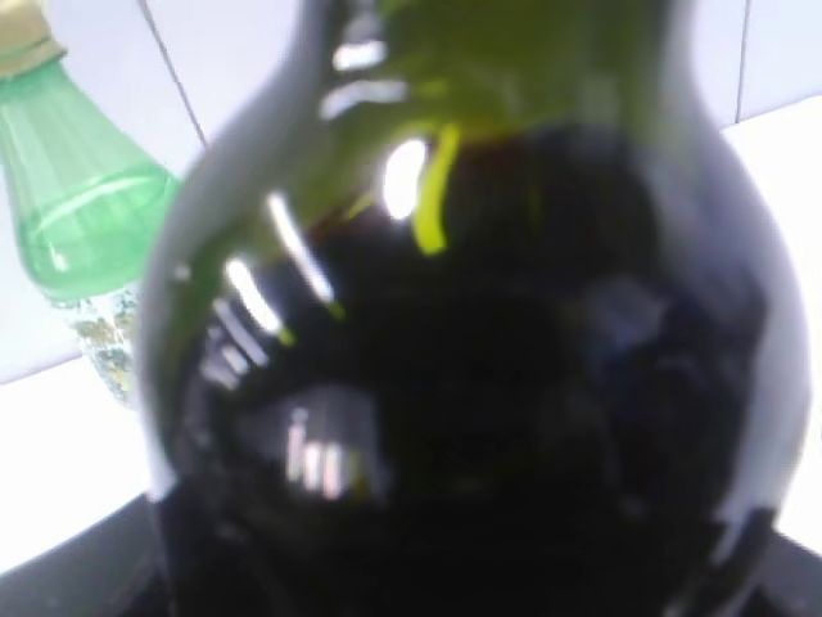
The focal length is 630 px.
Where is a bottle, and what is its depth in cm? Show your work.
Location: (90, 198)
Endpoints: (17, 236), (139, 149)
Apparent size = √((139 − 17)² + (236 − 149)²) = 150 px
True size ≈ 5.3 cm
Distance from the camera = focal length × true size ÷ apparent size = 630 × 5.3 ÷ 150 = 22.3 cm
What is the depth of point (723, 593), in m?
0.067
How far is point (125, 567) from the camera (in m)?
0.069
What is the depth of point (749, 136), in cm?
49.3
